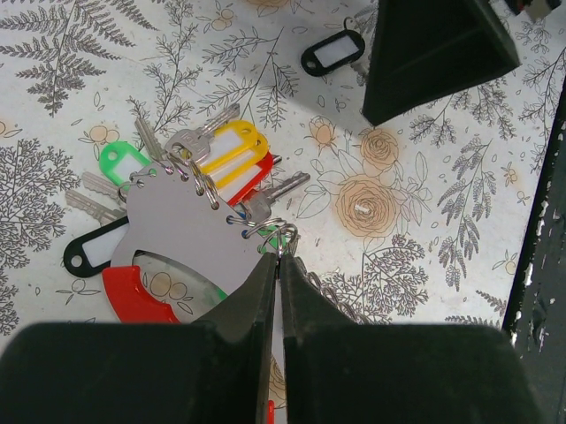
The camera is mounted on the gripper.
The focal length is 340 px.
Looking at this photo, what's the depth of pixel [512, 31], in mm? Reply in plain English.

263 mm or so.

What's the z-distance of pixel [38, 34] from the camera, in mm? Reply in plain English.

203 mm from the camera.

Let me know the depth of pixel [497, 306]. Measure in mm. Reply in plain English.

The depth is 212 mm.

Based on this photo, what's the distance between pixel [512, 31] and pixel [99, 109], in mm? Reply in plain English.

Approximately 303 mm.

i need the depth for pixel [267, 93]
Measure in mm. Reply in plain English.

The camera is 218 mm from pixel [267, 93].

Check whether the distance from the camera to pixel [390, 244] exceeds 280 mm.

no

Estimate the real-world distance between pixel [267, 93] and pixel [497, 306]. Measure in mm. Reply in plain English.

About 197 mm, straight-line.

